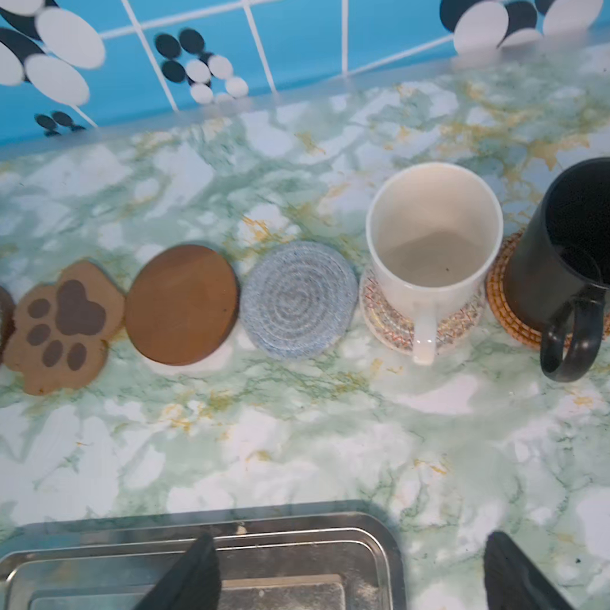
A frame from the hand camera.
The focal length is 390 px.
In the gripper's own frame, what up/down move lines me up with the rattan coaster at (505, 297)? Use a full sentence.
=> The up/down offset of the rattan coaster at (505, 297) from the tool axis, in the tool frame, is 30 mm down.
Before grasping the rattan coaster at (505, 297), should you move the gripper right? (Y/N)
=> Y
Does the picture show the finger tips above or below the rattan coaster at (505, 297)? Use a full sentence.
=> The finger tips appear below the rattan coaster at (505, 297) in the picture.
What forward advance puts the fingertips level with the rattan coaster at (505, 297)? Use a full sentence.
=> Depth-wise, along the approach, the rattan coaster at (505, 297) lies in front of the fingers by 242 mm.
